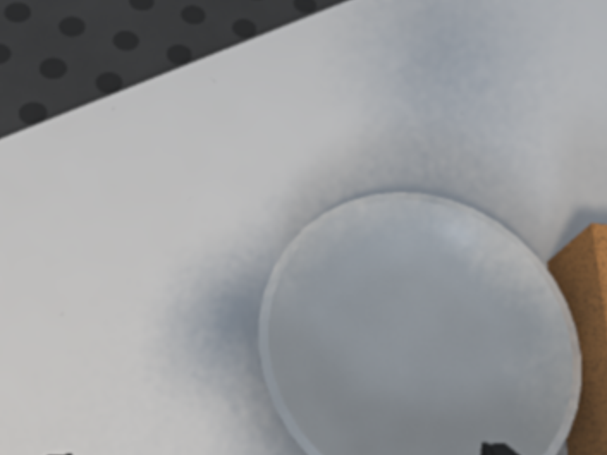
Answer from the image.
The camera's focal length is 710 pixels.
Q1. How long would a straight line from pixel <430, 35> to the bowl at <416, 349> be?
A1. The Euclidean distance from pixel <430, 35> to the bowl at <416, 349> measures 14.5 cm.

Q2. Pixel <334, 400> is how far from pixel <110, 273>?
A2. As the crow flies, pixel <110, 273> to pixel <334, 400> is 8.7 cm.

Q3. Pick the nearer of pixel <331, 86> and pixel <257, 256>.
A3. Of pixel <331, 86> and pixel <257, 256>, the one in front from the camera's view is pixel <257, 256>.

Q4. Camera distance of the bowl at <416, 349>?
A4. From the lens, the bowl at <416, 349> is about 24.4 cm away.

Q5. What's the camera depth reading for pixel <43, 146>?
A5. Pixel <43, 146> lies at roughly 26.1 cm from the camera.

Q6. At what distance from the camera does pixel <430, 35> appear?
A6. The distance between the lens and pixel <430, 35> is 31.5 cm.

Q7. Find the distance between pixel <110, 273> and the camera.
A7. The camera sees pixel <110, 273> at a depth of 24.3 cm.

